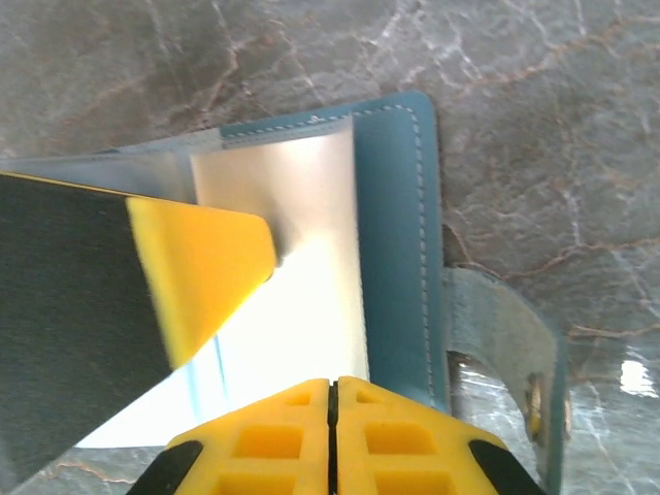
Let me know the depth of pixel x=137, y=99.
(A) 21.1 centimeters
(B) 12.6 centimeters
(B) 12.6 centimeters
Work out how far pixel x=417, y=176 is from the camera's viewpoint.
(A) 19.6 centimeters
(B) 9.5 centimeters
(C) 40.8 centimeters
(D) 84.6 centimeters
(B) 9.5 centimeters
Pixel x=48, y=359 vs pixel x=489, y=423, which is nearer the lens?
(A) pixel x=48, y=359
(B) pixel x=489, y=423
(A) pixel x=48, y=359
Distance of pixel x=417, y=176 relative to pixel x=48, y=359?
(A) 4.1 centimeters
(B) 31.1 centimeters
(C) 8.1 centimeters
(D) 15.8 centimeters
(C) 8.1 centimeters
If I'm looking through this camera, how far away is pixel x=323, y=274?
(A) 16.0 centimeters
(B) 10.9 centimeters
(B) 10.9 centimeters
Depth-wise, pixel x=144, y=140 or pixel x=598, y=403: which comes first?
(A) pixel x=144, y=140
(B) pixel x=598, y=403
(B) pixel x=598, y=403
